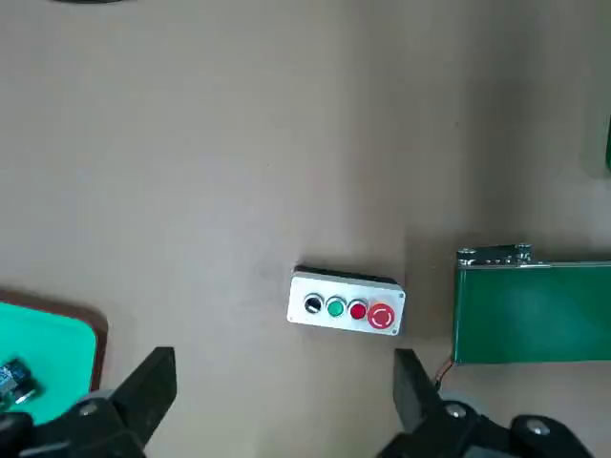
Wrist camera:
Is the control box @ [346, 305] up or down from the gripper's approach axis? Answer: Down
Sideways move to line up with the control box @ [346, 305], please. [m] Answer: Right: 0.059 metres
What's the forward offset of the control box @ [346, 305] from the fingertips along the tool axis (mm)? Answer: 382 millimetres
